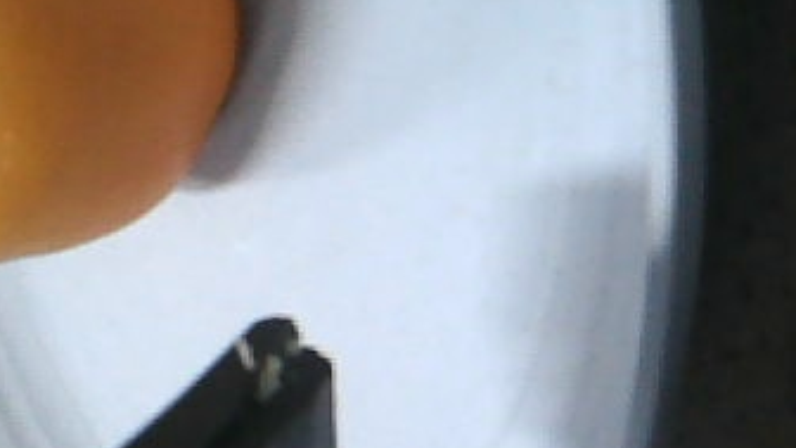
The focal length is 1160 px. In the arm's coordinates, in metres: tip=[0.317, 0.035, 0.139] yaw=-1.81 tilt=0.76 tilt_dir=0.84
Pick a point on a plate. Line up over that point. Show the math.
Plate: at (484, 8)
Going straight down, the gripper lands at: (719, 342)
Gap right in the picture ≈ -0.031 m
Gap up in the picture ≈ 0.041 m
Picture right, in the arm's axes = (cos(yaw), sin(yaw)) = (cos(-1.81), sin(-1.81)) = (-0.237, -0.972)
Picture up, in the arm's axes = (-sin(yaw), cos(yaw)) = (0.972, -0.237)
Move = gap right * picture right + gap up * picture up = -0.031 * (-0.237, -0.972) + 0.041 * (0.972, -0.237) = (0.047, 0.020) m
New position = tip + move = (0.317, 0.035) + (0.047, 0.020) = (0.364, 0.055) m
Distance to move = sqrt(0.047^2 + 0.020^2) = 0.051 m
Already lined up (within 0.02 m)? 0.051 >= 0.02, so no
